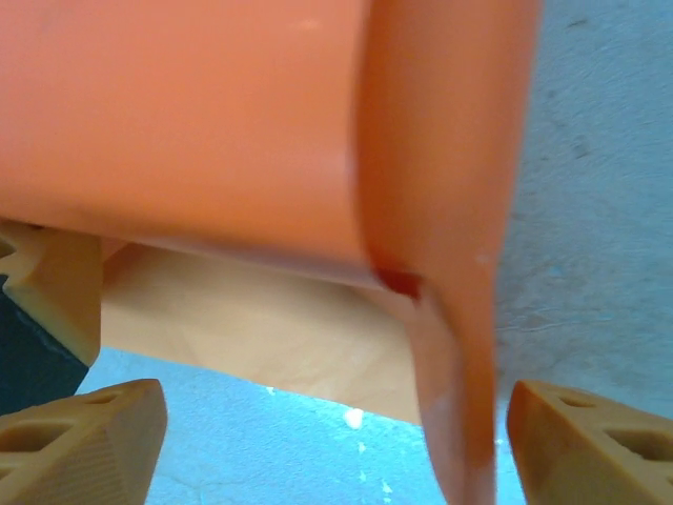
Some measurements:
- end effector approach distance the small gift box @ [242, 326]: 4.9 cm
- the small gift box @ [242, 326] left-right relation to gripper: left
